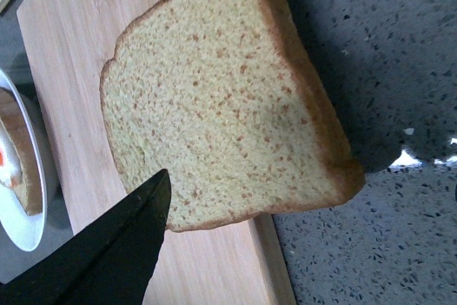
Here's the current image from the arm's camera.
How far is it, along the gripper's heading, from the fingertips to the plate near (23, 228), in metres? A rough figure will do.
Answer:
0.17 m
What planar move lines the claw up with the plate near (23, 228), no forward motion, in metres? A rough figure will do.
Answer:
left 0.28 m / down 0.23 m
